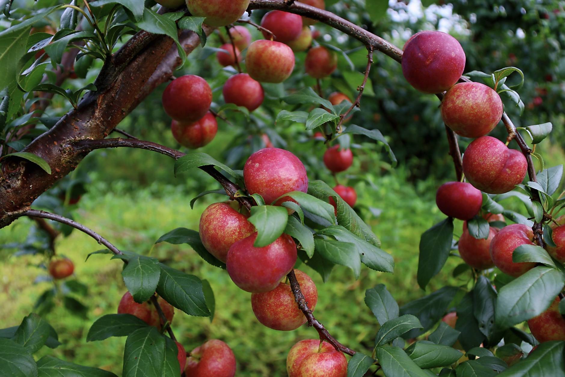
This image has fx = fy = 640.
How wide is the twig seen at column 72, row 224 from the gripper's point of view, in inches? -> I'd estimate 0.2 in.
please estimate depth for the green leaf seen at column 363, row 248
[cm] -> Depth: 41.1 cm.
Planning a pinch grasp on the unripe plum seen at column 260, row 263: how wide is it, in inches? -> Looks like 1.7 in.
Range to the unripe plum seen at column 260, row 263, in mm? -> It's 380 mm away.
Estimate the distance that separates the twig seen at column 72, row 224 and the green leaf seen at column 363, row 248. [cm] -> Looks like 21.8 cm.
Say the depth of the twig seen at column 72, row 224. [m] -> Approximately 0.473 m.
